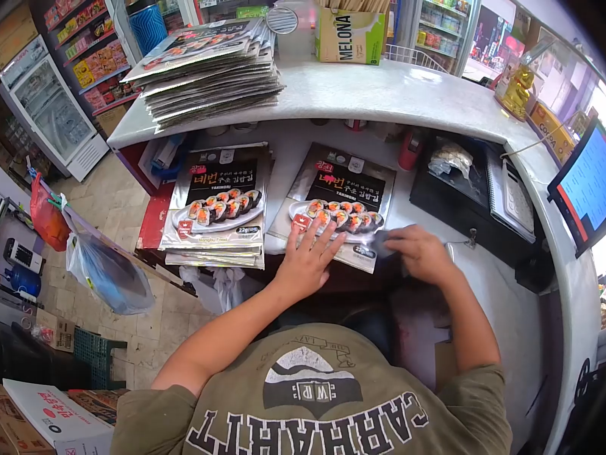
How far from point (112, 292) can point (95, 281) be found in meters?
0.044

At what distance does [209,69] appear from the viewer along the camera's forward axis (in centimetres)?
25.7

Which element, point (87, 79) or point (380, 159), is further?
point (87, 79)

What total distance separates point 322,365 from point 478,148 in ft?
1.929

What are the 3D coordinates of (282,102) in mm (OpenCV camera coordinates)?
(-28, -198, 331)

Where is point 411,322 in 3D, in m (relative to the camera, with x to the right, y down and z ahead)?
(0.402, 0.340, 0.736)

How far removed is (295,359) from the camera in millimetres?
297

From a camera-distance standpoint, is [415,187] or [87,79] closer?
[415,187]

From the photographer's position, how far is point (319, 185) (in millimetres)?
489

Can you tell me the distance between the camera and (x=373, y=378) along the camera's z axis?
0.823 feet

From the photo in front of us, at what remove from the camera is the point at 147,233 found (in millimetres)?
453

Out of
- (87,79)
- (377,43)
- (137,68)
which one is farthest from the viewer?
(87,79)

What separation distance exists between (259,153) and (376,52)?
1.188 feet

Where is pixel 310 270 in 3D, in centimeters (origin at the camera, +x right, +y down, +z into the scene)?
(1.4, 7.6, 40.8)

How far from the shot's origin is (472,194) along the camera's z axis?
0.368m

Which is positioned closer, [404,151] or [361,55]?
[361,55]

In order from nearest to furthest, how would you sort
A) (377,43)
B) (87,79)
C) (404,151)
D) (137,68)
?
(137,68) < (377,43) < (404,151) < (87,79)

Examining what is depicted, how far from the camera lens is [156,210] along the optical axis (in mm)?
480

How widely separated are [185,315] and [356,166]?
49.75 inches

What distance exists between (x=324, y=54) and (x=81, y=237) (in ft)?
2.098

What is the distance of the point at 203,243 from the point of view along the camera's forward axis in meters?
0.407

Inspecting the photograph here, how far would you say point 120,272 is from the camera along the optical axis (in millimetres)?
377

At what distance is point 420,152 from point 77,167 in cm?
303.3
